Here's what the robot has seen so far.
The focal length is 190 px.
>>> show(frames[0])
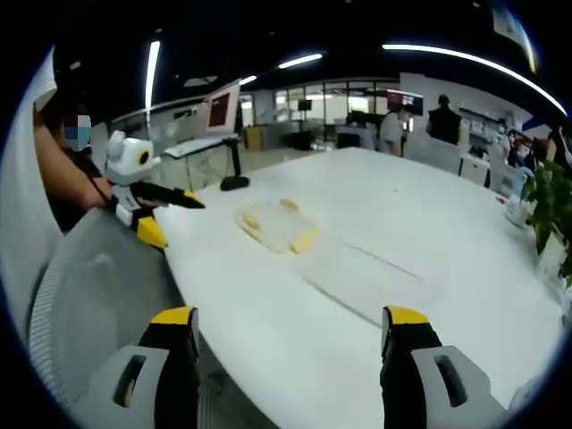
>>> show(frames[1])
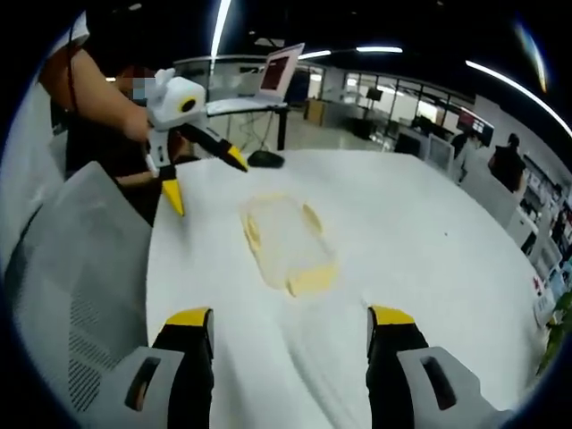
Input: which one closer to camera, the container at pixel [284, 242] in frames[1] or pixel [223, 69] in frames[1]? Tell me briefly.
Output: Looks like the container at pixel [284, 242] in frames[1].
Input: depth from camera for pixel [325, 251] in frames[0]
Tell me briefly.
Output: 31.0 cm, roughly.
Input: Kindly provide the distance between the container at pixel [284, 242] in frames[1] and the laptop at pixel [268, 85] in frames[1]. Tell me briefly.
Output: About 68.0 cm apart.
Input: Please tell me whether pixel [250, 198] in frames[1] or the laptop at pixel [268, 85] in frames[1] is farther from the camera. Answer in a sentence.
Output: It's the laptop at pixel [268, 85] in frames[1].
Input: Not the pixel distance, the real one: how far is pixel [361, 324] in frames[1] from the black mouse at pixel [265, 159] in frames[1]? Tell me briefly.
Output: 43.4 cm or so.
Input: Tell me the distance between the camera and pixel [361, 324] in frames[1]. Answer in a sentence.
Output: It's 19.3 cm away.
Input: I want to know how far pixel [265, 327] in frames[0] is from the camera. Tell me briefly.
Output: Somewhere near 19.7 cm.
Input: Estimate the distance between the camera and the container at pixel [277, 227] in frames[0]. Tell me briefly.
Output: Estimated at 37.9 cm.
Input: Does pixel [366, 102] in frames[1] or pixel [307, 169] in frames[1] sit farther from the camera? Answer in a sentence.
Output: Pixel [366, 102] in frames[1] is the farther one.
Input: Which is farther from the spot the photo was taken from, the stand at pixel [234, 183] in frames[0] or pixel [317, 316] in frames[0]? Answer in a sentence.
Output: The farther one is the stand at pixel [234, 183] in frames[0].
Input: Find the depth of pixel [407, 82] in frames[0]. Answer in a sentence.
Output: Pixel [407, 82] in frames[0] sits about 304.8 cm away.
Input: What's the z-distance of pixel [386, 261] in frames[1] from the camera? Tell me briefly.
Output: 27.4 cm.
